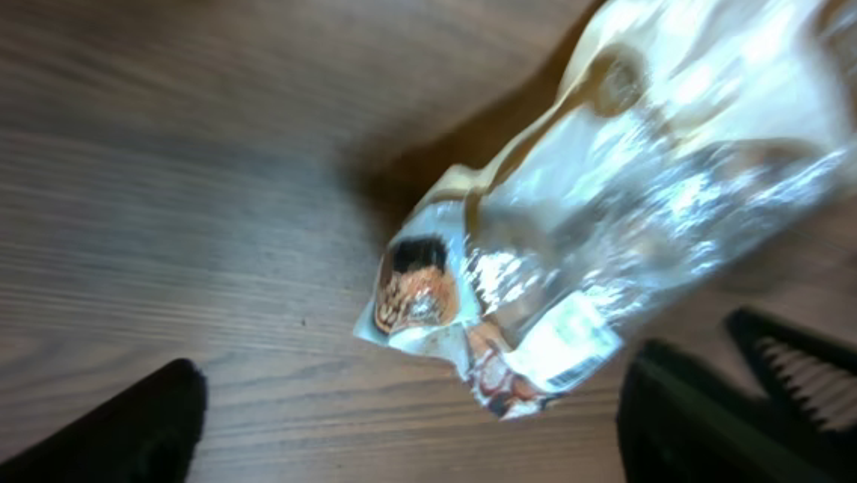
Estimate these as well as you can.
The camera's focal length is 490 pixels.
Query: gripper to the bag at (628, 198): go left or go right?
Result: right
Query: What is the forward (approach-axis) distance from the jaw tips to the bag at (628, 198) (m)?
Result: 0.088
